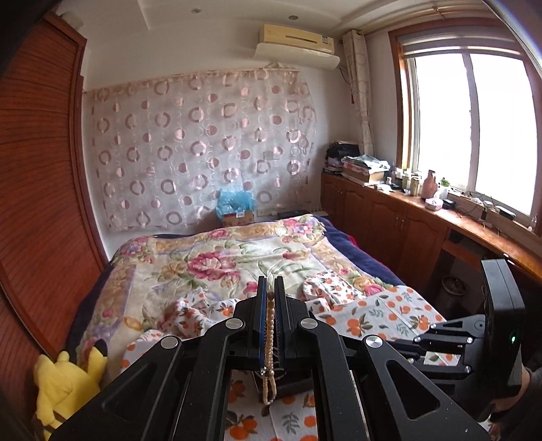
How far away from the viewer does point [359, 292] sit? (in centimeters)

82.8 cm

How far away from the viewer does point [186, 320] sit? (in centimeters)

62.5 cm

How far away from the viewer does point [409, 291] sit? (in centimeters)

43.2 cm

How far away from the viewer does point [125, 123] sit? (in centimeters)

137.9 cm

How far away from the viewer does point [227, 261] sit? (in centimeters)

109.5 cm

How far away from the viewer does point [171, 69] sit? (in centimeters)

133.9 cm

